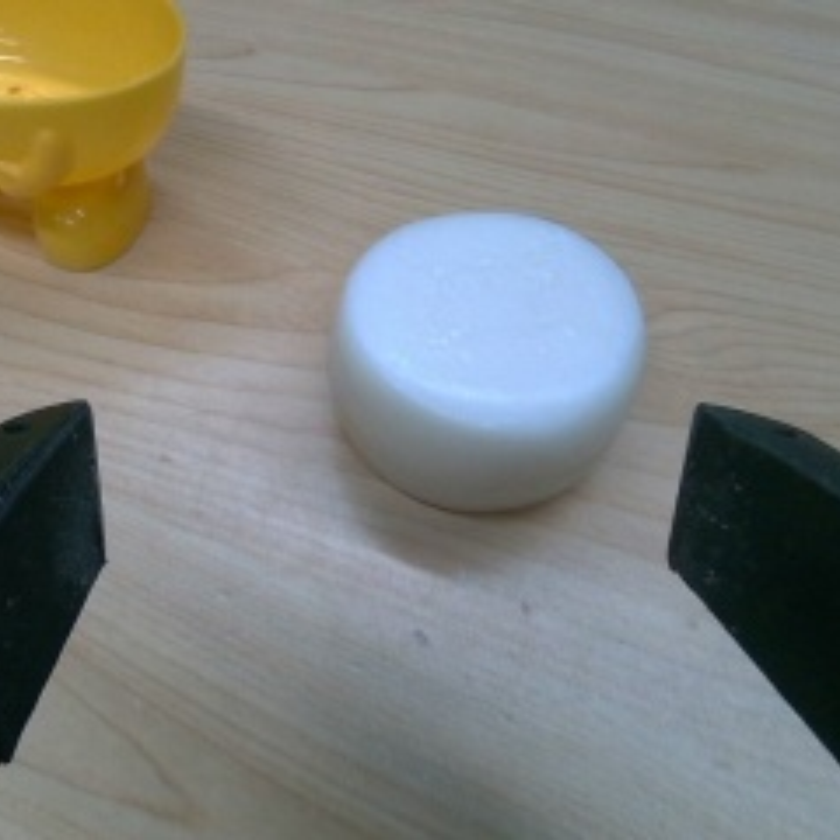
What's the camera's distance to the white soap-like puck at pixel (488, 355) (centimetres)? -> 14.8
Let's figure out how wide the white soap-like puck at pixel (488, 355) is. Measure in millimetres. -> 61
